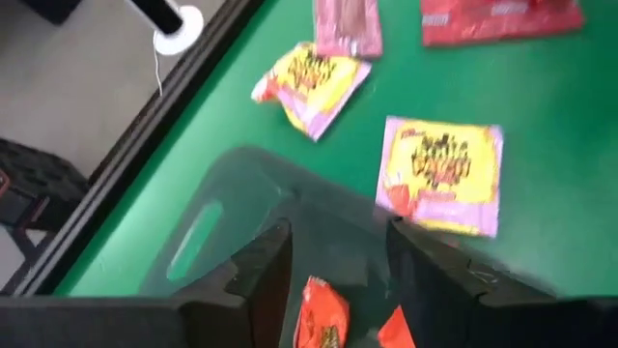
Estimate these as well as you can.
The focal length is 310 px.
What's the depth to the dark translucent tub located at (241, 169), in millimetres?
193 millimetres
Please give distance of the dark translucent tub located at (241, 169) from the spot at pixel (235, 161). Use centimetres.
0.7 centimetres
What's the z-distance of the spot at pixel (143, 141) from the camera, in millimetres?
305 millimetres
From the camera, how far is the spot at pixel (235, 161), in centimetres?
18.9 centimetres
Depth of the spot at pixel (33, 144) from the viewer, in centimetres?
170.7 centimetres
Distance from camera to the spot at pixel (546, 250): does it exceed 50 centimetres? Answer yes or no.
no
